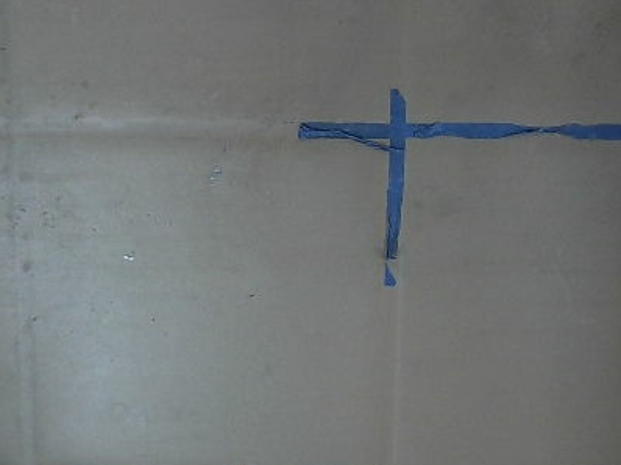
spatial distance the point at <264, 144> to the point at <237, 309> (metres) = 0.112
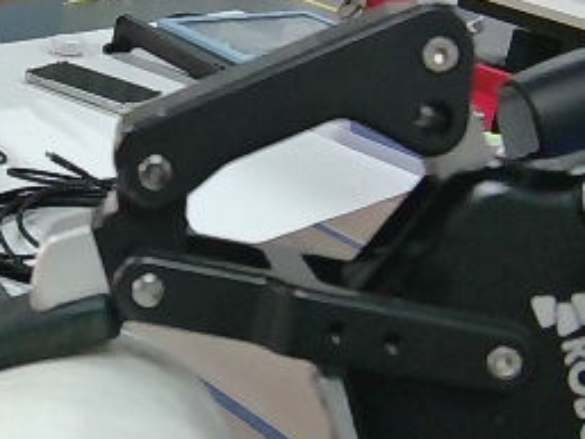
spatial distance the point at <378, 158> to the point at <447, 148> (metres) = 1.054
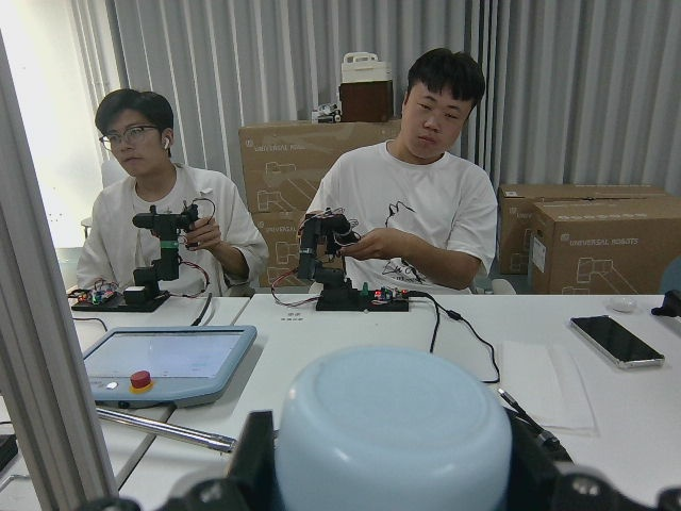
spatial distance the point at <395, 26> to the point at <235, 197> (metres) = 1.930
